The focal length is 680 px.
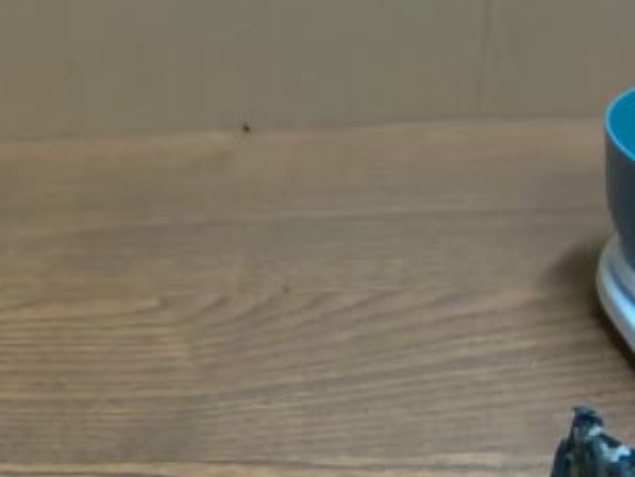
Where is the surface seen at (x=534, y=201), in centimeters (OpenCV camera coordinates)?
(14.9, -2.7, 49.1)

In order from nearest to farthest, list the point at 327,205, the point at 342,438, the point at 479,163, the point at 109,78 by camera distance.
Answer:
the point at 342,438 → the point at 327,205 → the point at 479,163 → the point at 109,78

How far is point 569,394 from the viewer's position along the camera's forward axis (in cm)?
33.3

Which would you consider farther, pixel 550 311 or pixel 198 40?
pixel 198 40

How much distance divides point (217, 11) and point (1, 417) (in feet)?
1.23

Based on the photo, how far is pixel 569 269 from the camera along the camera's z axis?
1.376ft

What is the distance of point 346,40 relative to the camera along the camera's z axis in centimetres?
57.7

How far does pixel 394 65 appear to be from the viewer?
0.59 m

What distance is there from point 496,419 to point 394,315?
8.3 cm

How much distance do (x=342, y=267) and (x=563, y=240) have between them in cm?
14.2

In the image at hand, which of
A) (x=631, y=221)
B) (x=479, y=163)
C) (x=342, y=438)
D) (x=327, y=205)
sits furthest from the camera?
(x=479, y=163)

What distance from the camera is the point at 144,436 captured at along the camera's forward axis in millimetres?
307

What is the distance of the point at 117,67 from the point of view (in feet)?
1.88

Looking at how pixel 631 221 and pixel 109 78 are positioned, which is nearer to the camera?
pixel 631 221

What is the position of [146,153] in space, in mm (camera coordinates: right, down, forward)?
(-148, -73, 568)

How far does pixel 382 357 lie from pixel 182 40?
1.136 ft

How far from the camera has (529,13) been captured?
1.891 ft

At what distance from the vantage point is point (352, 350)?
35.9 cm

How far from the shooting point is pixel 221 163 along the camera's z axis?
0.55m

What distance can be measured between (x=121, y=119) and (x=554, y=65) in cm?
38.2

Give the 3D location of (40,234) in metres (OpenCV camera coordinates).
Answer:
(-0.196, -0.003, 0.458)

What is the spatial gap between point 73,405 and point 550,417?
0.22 metres

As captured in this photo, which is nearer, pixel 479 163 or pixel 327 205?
pixel 327 205
